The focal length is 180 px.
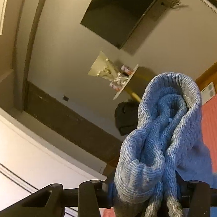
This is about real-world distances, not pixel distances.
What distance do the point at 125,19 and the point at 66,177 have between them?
161.5cm

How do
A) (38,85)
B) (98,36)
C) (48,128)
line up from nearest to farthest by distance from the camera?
(98,36), (38,85), (48,128)

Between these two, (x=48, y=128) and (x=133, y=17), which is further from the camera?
(x=48, y=128)

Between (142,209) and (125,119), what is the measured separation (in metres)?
1.990

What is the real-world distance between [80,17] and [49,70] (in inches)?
39.35

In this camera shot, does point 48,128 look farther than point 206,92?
Yes

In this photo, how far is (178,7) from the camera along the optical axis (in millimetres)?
1456

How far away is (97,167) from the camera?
10.954ft

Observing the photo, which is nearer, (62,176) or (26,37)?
(62,176)

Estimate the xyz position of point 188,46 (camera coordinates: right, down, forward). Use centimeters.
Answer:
(77.6, -65.4, 164.1)

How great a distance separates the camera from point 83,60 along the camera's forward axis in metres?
2.257

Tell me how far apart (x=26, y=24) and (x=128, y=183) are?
271.2 centimetres

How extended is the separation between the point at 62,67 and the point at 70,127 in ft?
3.857

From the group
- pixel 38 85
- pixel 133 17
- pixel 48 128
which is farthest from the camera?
pixel 48 128

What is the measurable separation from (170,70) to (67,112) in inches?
71.32

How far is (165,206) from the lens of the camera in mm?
87

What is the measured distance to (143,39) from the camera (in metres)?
1.813

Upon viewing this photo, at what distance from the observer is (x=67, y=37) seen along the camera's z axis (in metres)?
2.141

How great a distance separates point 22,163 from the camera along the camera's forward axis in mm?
1515

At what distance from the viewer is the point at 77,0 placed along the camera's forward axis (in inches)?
69.97

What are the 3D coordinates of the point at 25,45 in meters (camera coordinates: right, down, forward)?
(-1.272, -0.958, 2.429)

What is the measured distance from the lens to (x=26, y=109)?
347.7 cm

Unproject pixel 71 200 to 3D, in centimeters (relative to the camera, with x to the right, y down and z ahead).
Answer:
(-2.2, 4.7, 8.7)
